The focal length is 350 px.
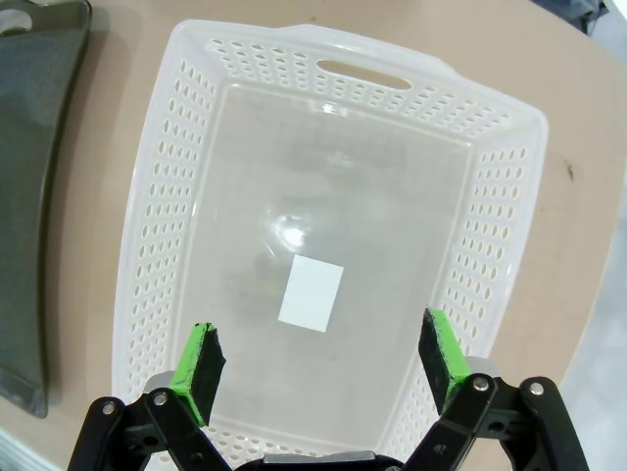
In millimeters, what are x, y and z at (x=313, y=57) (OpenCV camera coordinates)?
(0, -100, 175)

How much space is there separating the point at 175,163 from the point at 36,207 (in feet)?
0.531

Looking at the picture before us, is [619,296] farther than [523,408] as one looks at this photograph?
Yes

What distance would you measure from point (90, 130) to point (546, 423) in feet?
1.068

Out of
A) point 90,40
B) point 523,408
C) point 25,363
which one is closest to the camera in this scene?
point 523,408

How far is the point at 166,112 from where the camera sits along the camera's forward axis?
176mm

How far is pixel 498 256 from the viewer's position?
18.8cm

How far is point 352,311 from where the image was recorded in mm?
256

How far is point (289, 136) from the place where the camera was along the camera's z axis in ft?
0.786

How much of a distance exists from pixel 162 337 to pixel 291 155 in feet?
0.533

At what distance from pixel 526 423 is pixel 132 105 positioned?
0.980 ft

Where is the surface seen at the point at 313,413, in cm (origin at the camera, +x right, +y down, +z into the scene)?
(-0.1, 13.9, 26.9)

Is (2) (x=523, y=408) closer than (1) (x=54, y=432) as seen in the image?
Yes

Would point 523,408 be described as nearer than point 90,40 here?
Yes

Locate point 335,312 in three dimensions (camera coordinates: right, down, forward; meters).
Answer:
(0.015, 0.051, 0.256)

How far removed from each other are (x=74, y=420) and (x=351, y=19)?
17.68 inches

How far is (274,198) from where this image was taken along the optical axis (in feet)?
0.805

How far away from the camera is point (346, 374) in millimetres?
264

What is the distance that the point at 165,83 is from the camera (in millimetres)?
166

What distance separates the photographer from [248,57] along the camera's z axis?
189 millimetres

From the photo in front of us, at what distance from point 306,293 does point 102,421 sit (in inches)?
7.37

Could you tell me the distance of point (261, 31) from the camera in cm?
16.1

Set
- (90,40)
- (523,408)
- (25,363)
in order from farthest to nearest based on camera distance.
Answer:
(25,363)
(90,40)
(523,408)
